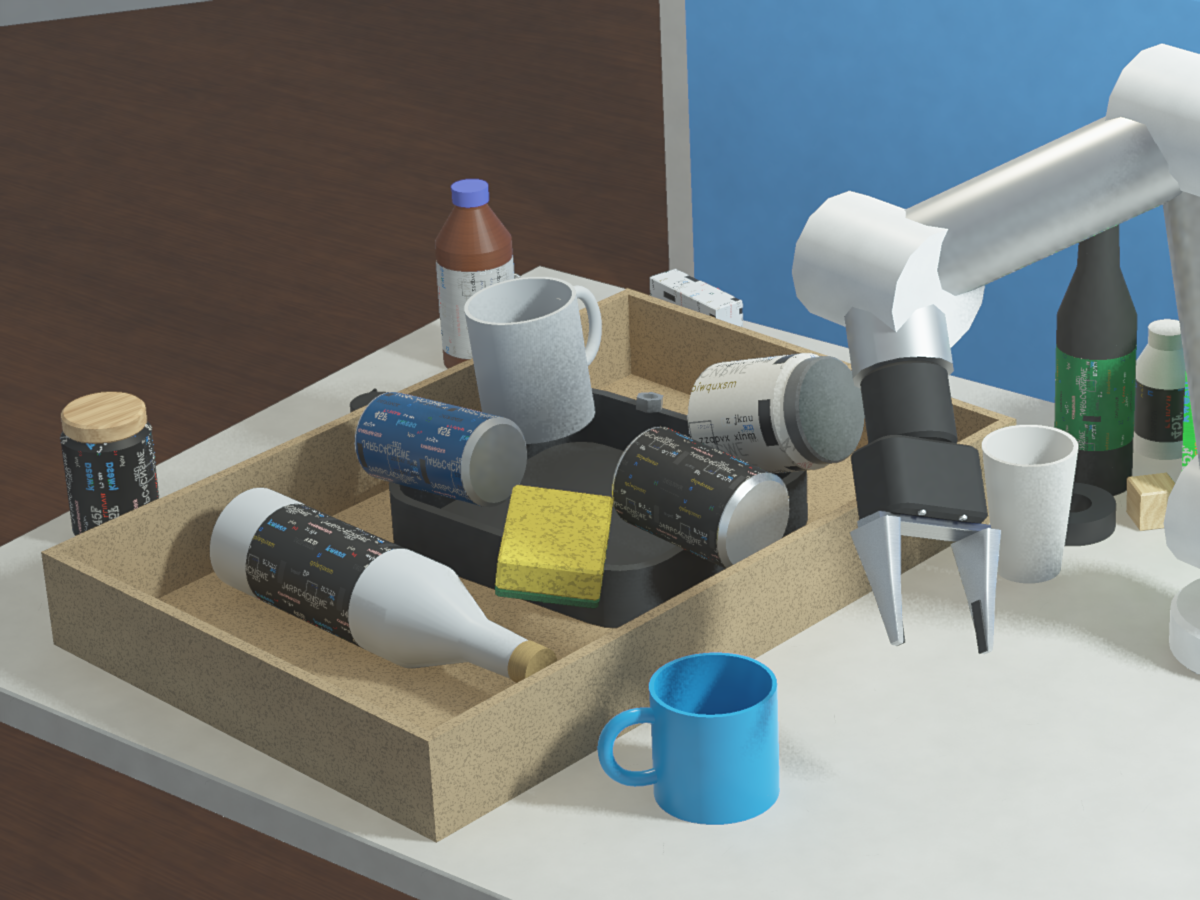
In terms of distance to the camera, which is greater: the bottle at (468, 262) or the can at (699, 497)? bottle
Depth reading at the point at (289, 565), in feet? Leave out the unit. 7.3
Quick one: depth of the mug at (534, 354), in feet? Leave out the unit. 7.8
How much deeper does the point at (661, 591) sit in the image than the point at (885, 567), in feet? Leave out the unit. 1.0
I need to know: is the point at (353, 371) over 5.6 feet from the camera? yes
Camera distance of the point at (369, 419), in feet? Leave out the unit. 7.7
